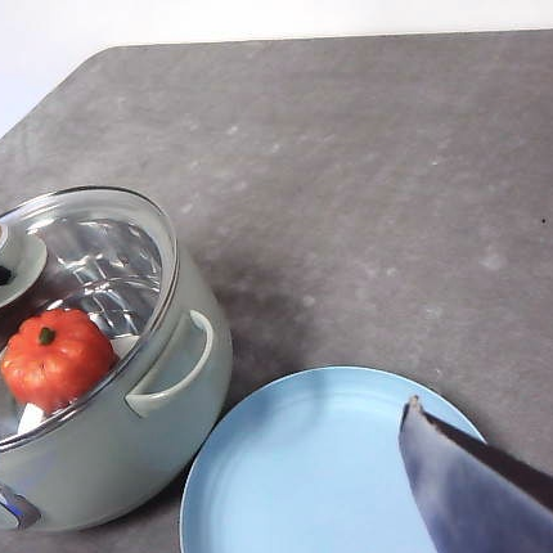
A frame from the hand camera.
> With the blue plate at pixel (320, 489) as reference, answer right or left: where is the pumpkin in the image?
Left
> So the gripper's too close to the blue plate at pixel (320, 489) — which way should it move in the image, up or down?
Up
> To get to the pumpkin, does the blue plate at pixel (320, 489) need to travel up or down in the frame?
Up
